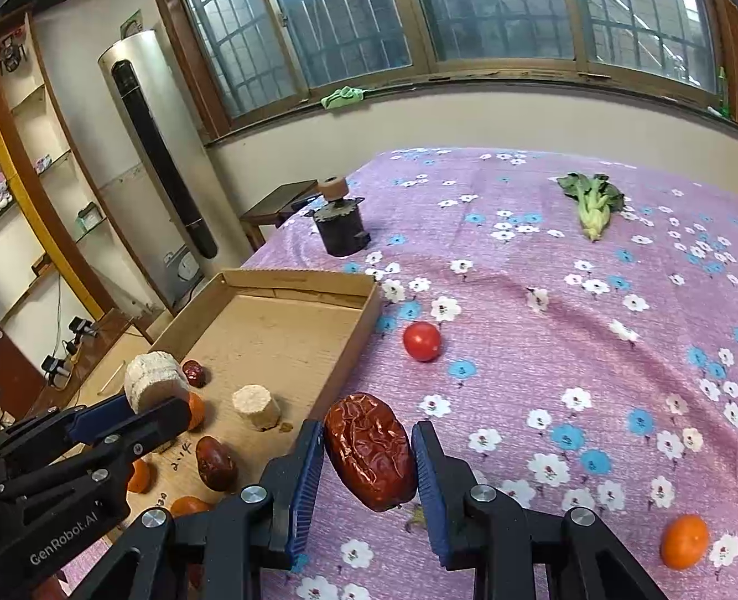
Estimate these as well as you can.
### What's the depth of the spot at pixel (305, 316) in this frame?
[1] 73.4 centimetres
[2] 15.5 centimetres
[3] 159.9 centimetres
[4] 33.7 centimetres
[4]

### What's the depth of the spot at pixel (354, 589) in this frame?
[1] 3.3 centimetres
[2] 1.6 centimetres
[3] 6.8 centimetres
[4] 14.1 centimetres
[4]

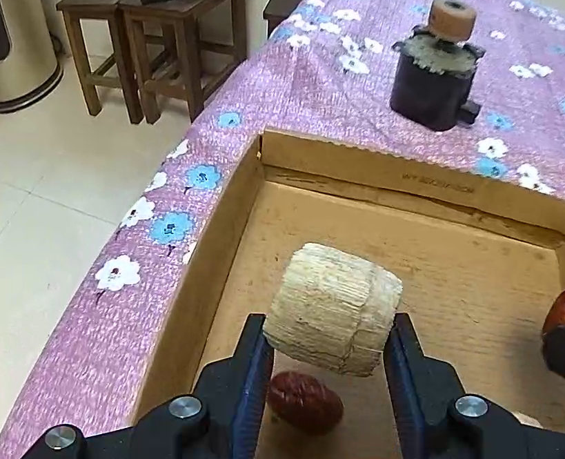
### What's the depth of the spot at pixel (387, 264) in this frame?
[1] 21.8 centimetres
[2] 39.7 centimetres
[1]

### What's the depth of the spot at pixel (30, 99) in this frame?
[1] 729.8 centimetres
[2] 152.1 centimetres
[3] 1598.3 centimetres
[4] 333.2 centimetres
[2]

